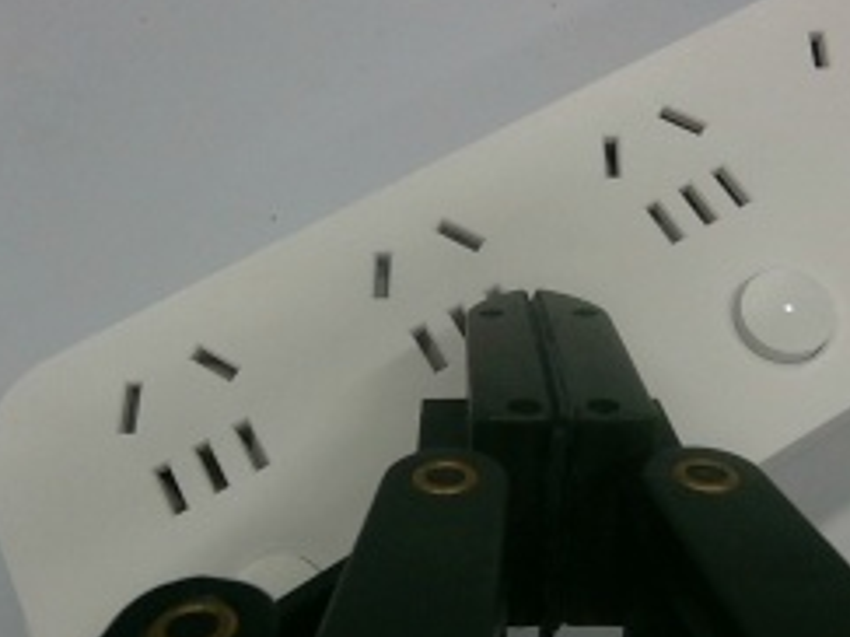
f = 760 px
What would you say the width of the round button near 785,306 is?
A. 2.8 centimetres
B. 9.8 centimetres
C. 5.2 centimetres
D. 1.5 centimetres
D. 1.5 centimetres
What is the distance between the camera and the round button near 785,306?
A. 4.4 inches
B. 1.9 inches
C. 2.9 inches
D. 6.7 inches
A. 4.4 inches
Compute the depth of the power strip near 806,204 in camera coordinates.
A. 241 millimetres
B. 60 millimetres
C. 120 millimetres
C. 120 millimetres
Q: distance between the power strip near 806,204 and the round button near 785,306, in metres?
0.019 metres
